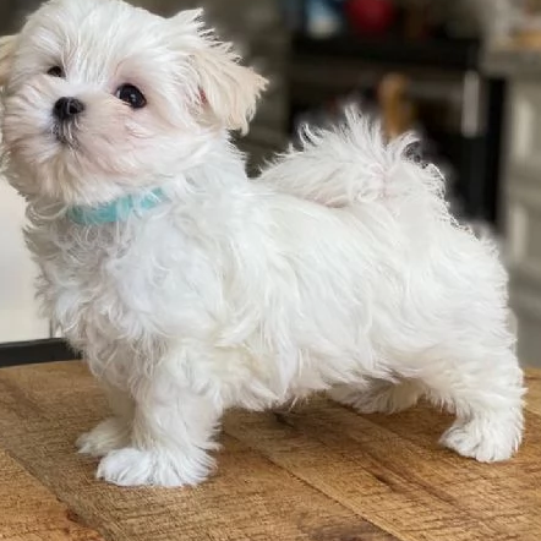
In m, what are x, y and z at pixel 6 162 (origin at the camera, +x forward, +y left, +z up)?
(1.06, 0.21, 0.09)

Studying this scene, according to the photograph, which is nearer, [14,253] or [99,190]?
[99,190]

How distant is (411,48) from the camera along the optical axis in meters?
3.22

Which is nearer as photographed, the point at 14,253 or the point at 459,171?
the point at 14,253

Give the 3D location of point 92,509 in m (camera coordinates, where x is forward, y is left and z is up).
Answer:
(1.00, 0.13, -0.18)

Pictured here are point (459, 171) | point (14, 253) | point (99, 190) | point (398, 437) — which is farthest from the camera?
point (459, 171)

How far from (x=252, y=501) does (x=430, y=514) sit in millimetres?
135

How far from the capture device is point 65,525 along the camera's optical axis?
0.96 meters

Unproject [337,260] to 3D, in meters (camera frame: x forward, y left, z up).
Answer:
(1.08, -0.05, 0.01)

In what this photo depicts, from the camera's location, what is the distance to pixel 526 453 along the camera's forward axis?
1.16m

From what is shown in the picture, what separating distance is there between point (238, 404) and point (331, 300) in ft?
0.40

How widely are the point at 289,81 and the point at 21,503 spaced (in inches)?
110

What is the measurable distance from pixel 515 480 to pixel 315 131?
14.3 inches

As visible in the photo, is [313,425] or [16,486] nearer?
[16,486]

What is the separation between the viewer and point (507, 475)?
1.10m

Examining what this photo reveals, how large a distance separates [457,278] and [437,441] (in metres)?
0.15

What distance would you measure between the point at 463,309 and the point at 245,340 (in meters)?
0.20

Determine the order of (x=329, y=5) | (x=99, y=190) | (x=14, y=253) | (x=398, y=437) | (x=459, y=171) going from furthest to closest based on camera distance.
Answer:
(x=329, y=5)
(x=459, y=171)
(x=14, y=253)
(x=398, y=437)
(x=99, y=190)

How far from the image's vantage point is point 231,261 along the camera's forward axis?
3.43ft

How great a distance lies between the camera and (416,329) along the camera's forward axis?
1.11m

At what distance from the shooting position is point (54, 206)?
1059 mm

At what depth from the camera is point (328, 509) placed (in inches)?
39.7

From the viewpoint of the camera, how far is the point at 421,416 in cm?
126
